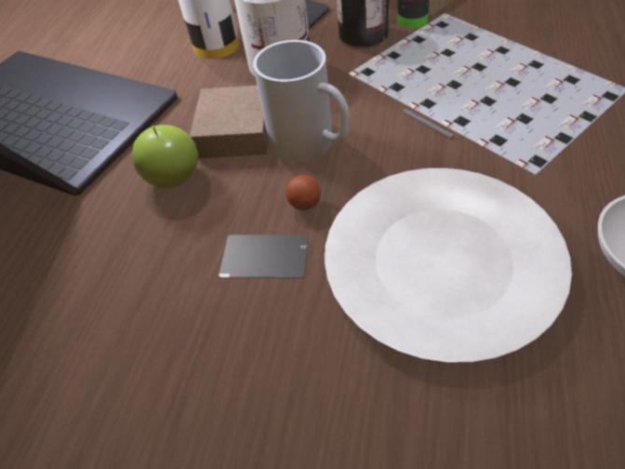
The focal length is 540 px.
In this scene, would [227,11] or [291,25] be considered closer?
[291,25]

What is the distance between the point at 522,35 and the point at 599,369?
1.712 feet

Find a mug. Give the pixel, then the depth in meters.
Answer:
[298, 100], 0.580 meters

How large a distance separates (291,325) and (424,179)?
0.22 metres

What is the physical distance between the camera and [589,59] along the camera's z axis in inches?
28.52

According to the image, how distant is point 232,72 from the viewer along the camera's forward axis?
30.71 inches

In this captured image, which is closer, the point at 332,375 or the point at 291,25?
the point at 332,375

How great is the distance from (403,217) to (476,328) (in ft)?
0.49

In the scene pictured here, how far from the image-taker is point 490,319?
0.48m

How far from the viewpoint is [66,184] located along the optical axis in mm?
620

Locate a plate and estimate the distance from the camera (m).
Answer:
(447, 264), 0.526 m

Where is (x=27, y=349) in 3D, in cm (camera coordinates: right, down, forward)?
(-26.5, 10.7, 51.7)

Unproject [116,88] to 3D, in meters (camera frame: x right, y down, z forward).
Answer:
(-0.268, -0.200, 0.757)

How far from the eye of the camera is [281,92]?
57.2 cm

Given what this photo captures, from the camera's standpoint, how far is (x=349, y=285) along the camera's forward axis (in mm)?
511

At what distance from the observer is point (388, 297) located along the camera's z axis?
50.7 centimetres

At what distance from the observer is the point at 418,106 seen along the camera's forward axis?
0.69 meters

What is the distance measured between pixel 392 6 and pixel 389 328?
1.929 feet
